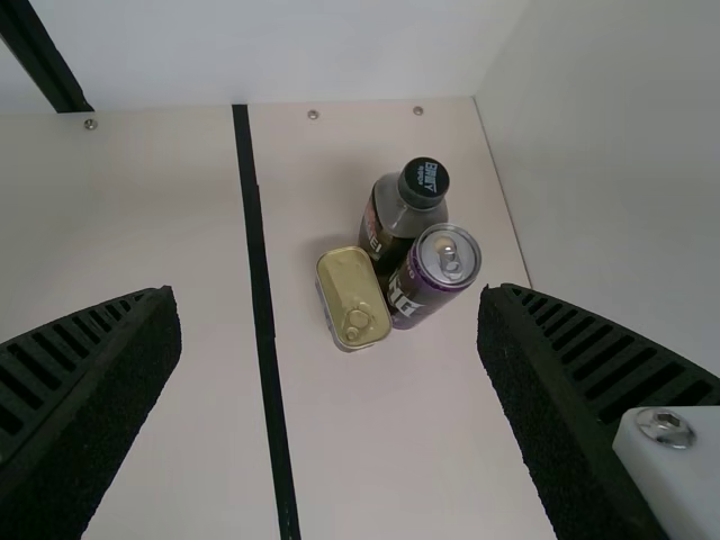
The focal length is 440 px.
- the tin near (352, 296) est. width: 5.8 cm.
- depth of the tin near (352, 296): 43.5 cm.
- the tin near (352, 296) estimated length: 10.2 cm.
